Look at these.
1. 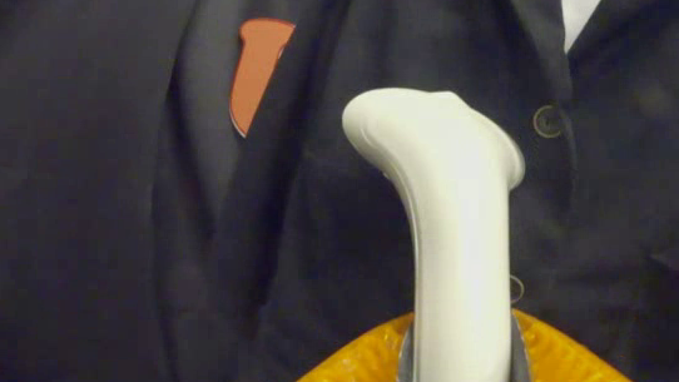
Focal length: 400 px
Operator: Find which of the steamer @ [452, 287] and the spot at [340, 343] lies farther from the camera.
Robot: the spot at [340, 343]
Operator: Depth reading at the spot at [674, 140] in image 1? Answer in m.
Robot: 0.187 metres
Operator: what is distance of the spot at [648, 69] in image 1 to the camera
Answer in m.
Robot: 0.191 metres
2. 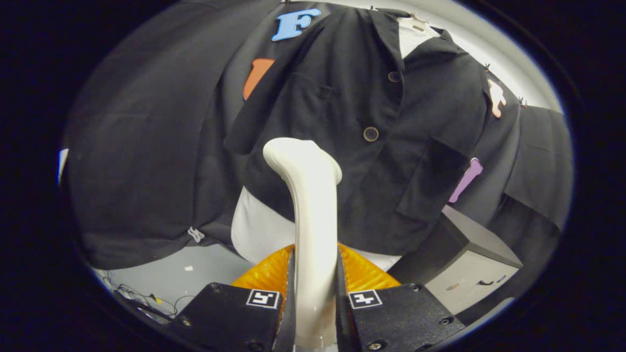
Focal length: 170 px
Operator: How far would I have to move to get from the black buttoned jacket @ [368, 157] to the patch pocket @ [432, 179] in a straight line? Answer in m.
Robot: 0.117 metres
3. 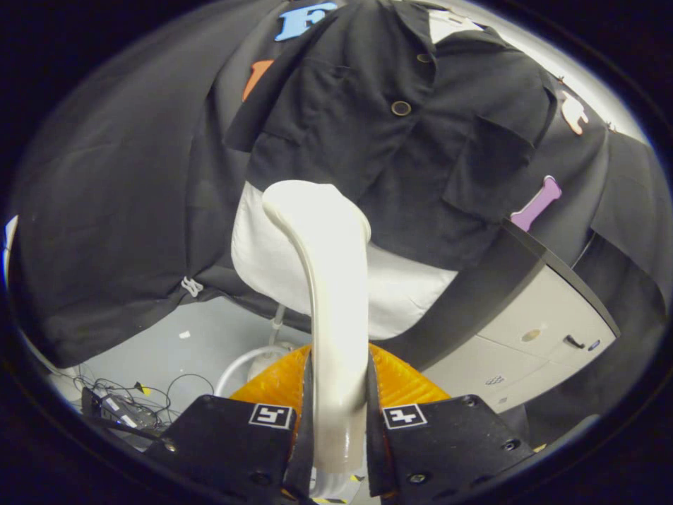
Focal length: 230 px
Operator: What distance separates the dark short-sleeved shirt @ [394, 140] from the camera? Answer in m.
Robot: 0.225 metres
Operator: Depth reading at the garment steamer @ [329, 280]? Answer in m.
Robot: 0.130 metres
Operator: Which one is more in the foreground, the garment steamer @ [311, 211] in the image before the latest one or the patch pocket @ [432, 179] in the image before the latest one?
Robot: the garment steamer
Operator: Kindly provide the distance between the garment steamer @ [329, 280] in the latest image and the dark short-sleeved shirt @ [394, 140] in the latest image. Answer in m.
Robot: 0.203 metres
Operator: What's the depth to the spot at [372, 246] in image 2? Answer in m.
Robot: 0.253 metres
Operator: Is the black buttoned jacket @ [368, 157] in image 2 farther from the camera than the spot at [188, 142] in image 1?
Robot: no
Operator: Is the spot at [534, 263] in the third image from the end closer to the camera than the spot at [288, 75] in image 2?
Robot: yes
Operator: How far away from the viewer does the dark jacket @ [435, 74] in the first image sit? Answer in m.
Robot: 0.241 metres
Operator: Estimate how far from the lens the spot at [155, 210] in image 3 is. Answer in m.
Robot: 0.702 metres
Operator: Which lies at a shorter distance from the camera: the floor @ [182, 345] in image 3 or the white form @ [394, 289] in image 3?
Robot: the white form
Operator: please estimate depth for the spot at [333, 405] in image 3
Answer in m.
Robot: 0.088 metres
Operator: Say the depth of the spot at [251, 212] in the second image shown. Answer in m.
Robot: 0.276 metres
